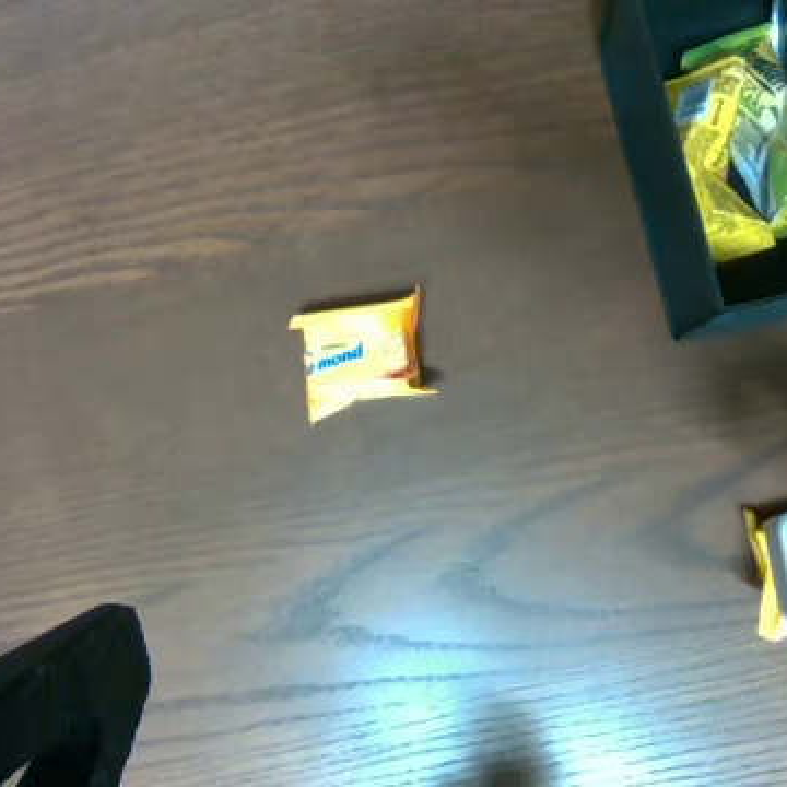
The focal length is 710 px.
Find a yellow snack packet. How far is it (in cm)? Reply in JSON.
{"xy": [361, 337], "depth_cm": 38.2}
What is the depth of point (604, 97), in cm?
40.7
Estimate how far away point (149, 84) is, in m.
0.427
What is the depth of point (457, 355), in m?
0.403
